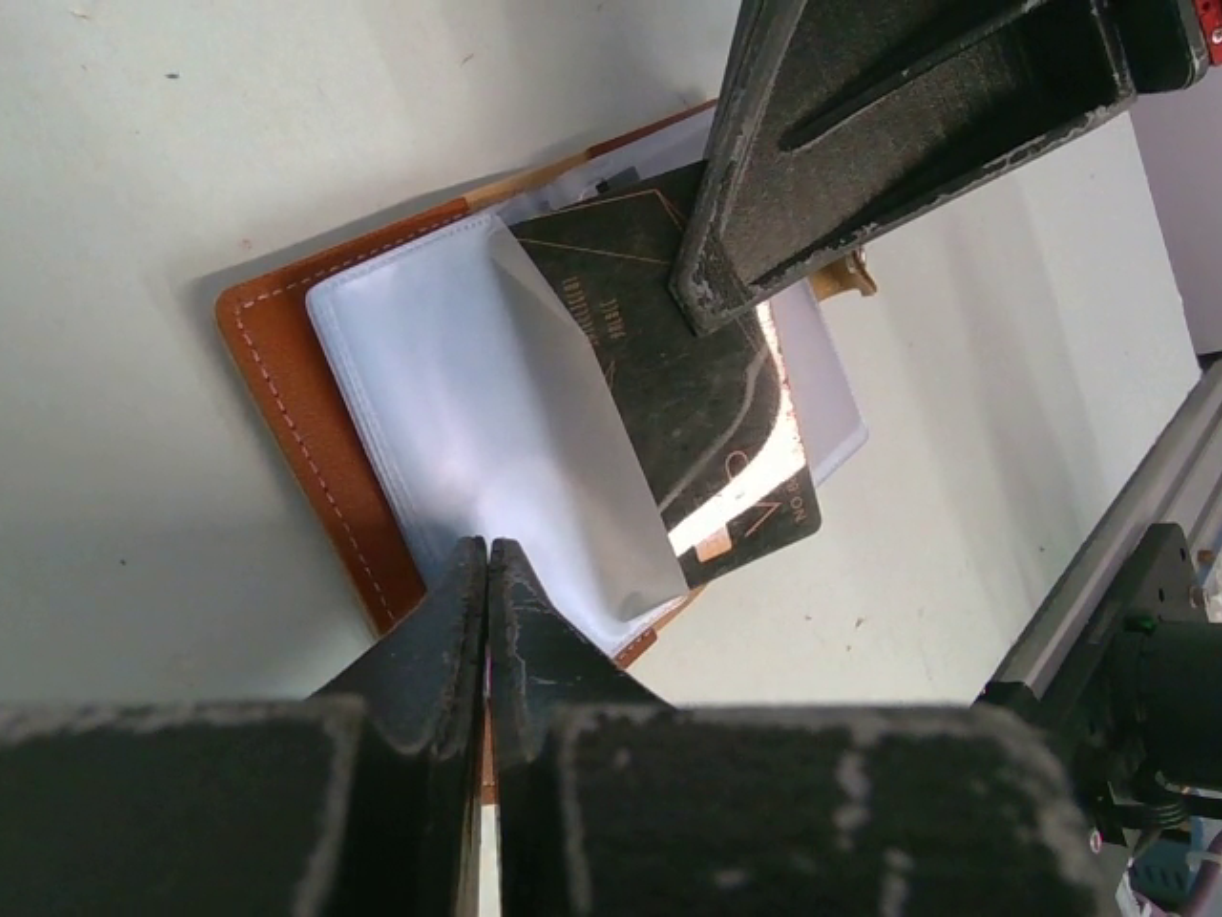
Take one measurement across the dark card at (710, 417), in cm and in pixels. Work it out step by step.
Actual span ≈ 8.5 cm
Endpoints: (605, 194), (772, 548)
Apparent span = √((772 - 605)² + (548 - 194)²) = 391 px
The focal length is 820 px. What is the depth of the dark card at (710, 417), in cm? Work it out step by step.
Distance = focal length × actual span / apparent span = 820 × 8.5 / 391 = 17.8 cm
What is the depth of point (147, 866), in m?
0.030
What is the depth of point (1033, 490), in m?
0.319
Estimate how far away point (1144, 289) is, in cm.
42.5
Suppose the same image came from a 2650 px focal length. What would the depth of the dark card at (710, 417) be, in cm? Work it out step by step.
Distance = focal length × actual span / apparent span = 2650 × 8.5 / 391 = 57.6 cm
